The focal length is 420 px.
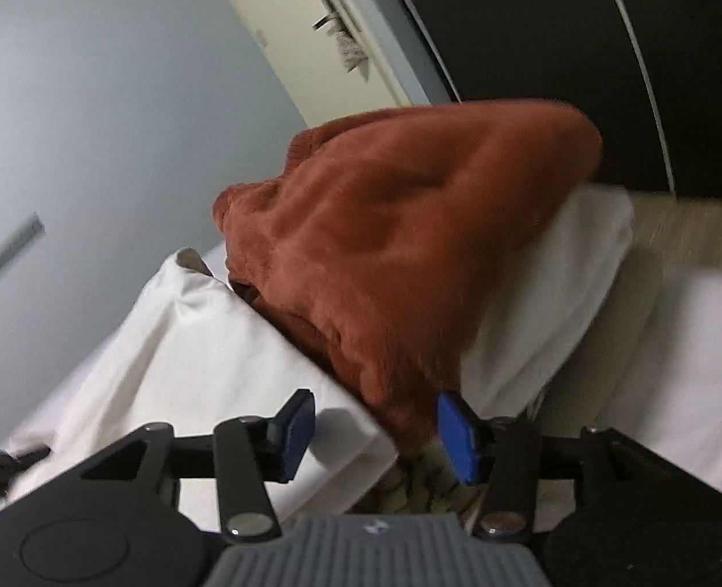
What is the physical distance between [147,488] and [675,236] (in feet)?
4.399

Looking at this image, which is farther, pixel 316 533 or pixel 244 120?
pixel 244 120

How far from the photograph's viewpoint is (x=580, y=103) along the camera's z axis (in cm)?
114.6

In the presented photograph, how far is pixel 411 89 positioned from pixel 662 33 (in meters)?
0.922

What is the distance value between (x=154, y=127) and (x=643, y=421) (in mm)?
2138

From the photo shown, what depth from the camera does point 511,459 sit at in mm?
75

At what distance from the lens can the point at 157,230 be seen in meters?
1.877

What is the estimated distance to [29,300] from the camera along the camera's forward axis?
161.2 cm

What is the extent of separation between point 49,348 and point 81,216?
0.662 meters

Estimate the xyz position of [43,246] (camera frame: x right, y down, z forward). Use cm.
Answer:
(-151.7, -22.2, 161.8)

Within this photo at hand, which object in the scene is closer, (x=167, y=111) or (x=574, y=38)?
(x=574, y=38)

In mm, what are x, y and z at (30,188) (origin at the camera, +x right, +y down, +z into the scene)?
(-1573, -491, 1536)

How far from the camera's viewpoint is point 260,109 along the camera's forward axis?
2.007m

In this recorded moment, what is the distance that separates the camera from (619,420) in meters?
0.260

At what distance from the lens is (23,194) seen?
4.992ft

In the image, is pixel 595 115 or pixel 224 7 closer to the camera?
pixel 595 115

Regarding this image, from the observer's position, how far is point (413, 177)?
271 mm

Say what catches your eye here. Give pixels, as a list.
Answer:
- rust-red fleece (415, 238)
